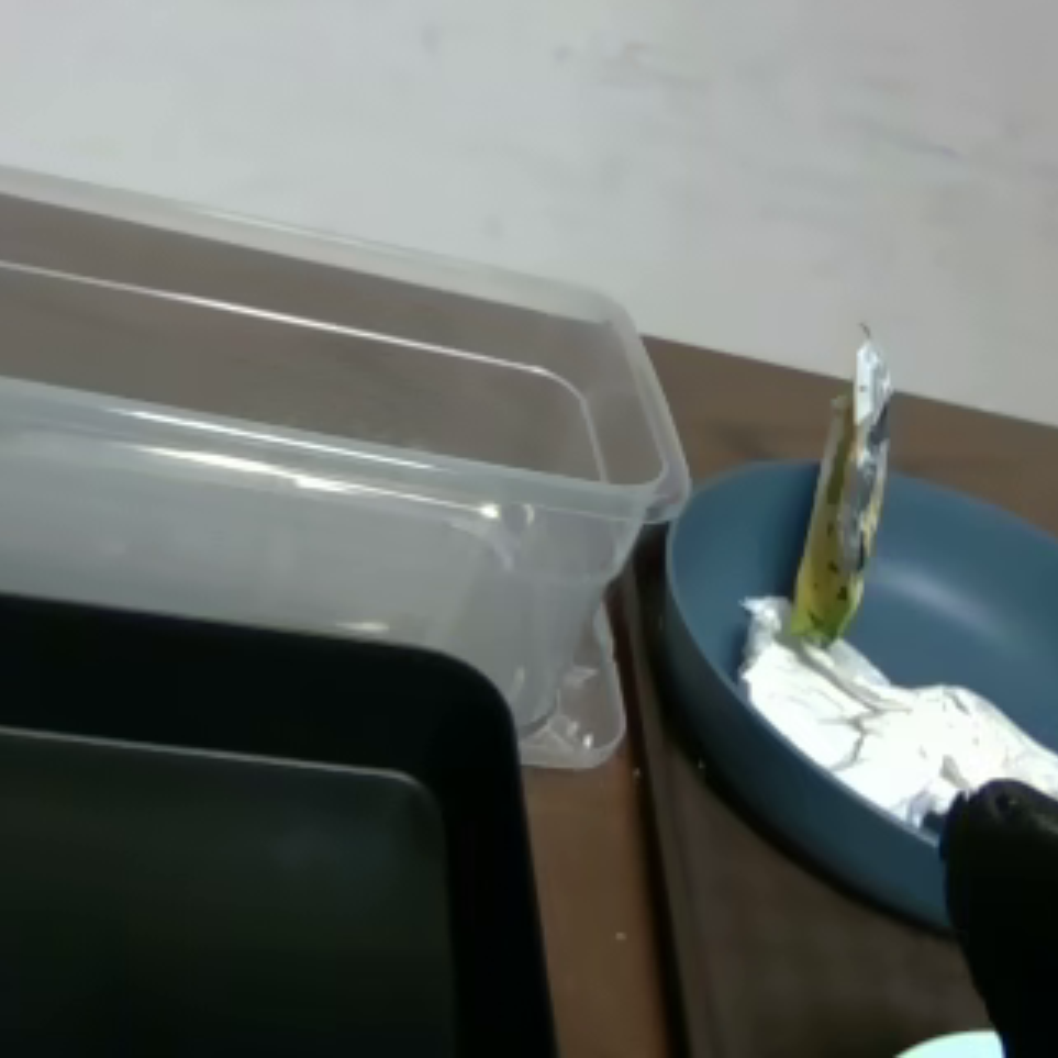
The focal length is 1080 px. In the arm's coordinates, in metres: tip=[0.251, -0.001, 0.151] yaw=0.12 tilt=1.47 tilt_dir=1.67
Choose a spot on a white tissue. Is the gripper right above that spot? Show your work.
White tissue: pixel (914, 743)
Where the gripper would land: below the image
Offset right in the image ≈ 0.175 m
Offset up in the image ≈ 0.167 m
Image right, in the arm's axes = (cos(yaw), sin(yaw)) = (cos(0.12), sin(0.12)) = (0.993, 0.120)
Image up, in the arm's axes = (-sin(yaw), cos(yaw)) = (-0.120, 0.993)
Move = offset right × image right + offset up × image up = 0.175 × (0.993, 0.120) + 0.167 × (-0.120, 0.993) = (0.154, 0.187) m
New position = tip + move = (0.251, -0.001) + (0.154, 0.187) = (0.405, 0.186) m
Distance to move = √(0.154² + 0.187²) = 0.242 m
Lined up (within 0.02 m)? 0.242 ≥ 0.02, so no
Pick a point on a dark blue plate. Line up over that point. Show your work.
Dark blue plate: pixel (993, 614)
Where the gripper would land: below the image
Offset right in the image ≈ 0.247 m
Offset up in the image ≈ 0.256 m
Image right, in the arm's axes = (cos(yaw), sin(yaw)) = (cos(0.12), sin(0.12)) = (0.993, 0.120)
Image up, in the arm's axes = (-sin(yaw), cos(yaw)) = (-0.120, 0.993)
Move = offset right × image right + offset up × image up = 0.247 × (0.993, 0.120) + 0.256 × (-0.120, 0.993) = (0.215, 0.284) m
New position = tip + move = (0.251, -0.001) + (0.215, 0.284) = (0.466, 0.283) m
Distance to move = √(0.215² + 0.284²) = 0.356 m
Lined up before the move (within 0.02 m)? 0.356 ≥ 0.02, so no
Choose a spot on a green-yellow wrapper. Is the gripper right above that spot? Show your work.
Green-yellow wrapper: pixel (855, 453)
Where the gripper would land: below the image
Offset right in the image ≈ 0.168 m
Offset up in the image ≈ 0.263 m
Image right, in the arm's axes = (cos(yaw), sin(yaw)) = (cos(0.12), sin(0.12)) = (0.993, 0.120)
Image up, in the arm's axes = (-sin(yaw), cos(yaw)) = (-0.120, 0.993)
Move = offset right × image right + offset up × image up = 0.168 × (0.993, 0.120) + 0.263 × (-0.120, 0.993) = (0.135, 0.281) m
New position = tip + move = (0.251, -0.001) + (0.135, 0.281) = (0.386, 0.280) m
Distance to move = √(0.135² + 0.281²) = 0.312 m
Lined up (within 0.02 m)? 0.312 ≥ 0.02, so no
